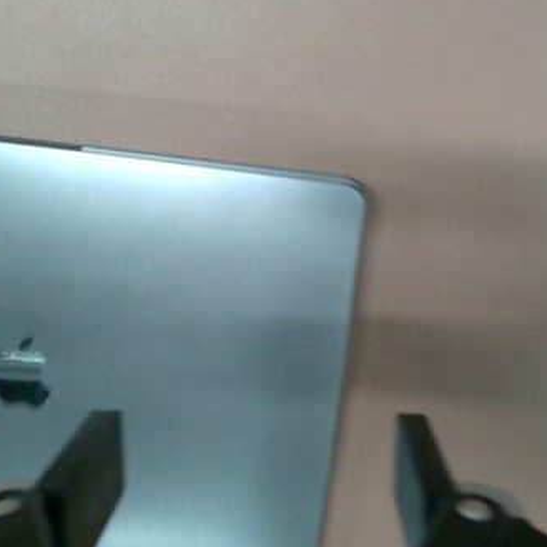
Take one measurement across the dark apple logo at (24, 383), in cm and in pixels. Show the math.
True size ~ 3.0 cm
Endpoints: (9, 352), (36, 407)
Size in the image = sqrt((36 - 9)**2 + (407 - 352)**2) = 61 px
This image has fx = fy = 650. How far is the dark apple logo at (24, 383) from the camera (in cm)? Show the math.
Distance = focal length * true size / size in the image = 650 * 3.0 / 61 = 32.0 cm
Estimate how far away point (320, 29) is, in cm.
27.2
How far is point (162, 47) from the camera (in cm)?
27.7
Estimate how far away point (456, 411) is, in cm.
30.5
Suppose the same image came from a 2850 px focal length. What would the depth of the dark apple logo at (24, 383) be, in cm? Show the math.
Distance = focal length * true size / size in the image = 2850 * 3.0 / 61 = 140.2 cm
